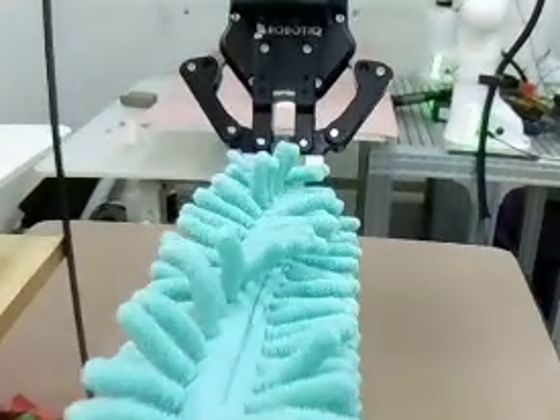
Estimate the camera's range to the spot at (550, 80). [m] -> 2.36
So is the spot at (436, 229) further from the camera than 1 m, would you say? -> Yep.
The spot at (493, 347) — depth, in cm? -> 67
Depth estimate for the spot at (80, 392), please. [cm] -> 58
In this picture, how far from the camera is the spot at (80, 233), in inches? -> 34
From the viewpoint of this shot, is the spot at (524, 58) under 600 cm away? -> Yep.
